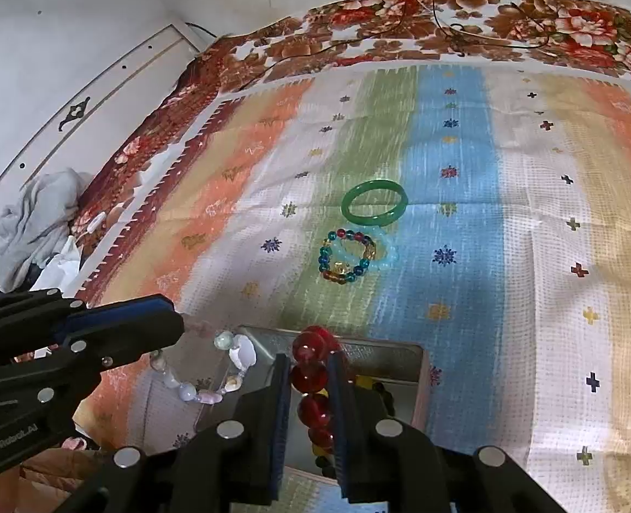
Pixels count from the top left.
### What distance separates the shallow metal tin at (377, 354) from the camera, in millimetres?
213 millimetres.

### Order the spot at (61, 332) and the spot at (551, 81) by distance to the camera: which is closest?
The spot at (61, 332).

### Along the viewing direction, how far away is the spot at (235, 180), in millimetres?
497 millimetres.

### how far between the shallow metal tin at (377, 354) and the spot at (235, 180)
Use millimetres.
374 millimetres.

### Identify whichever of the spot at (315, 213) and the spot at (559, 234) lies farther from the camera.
The spot at (315, 213).

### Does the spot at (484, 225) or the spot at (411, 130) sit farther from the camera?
The spot at (411, 130).

